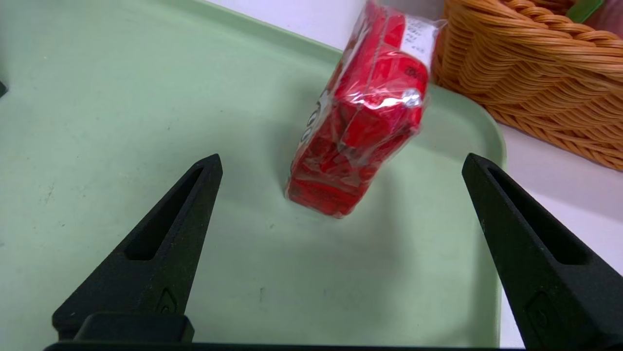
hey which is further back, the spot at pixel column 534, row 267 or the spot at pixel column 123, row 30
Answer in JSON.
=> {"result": "spot at pixel column 123, row 30"}
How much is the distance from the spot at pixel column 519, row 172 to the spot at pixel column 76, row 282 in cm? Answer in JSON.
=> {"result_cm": 24.7}
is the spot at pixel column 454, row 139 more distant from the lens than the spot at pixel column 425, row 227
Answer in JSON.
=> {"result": true}
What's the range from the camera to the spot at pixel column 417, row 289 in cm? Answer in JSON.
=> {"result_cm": 15.7}
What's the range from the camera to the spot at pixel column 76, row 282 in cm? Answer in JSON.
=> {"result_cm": 13.4}
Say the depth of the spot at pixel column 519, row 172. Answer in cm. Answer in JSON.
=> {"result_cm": 20.1}
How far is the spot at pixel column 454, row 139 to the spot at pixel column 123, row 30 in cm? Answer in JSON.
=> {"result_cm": 21.8}
